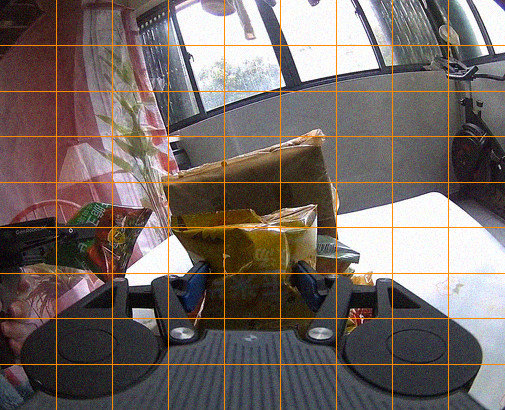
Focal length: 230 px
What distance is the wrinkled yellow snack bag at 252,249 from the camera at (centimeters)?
11.3 cm
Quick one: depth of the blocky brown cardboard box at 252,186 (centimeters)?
36.2 cm
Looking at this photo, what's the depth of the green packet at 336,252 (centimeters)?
24.5 cm
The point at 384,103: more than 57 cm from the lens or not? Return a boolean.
true
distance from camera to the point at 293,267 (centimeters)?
12.0 cm
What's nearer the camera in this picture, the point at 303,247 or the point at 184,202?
the point at 303,247
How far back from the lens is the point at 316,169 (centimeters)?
32.8 cm
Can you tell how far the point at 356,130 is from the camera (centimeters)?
144.3 cm
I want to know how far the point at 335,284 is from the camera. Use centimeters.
8.7 cm
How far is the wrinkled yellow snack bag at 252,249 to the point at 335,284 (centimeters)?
4.3 cm
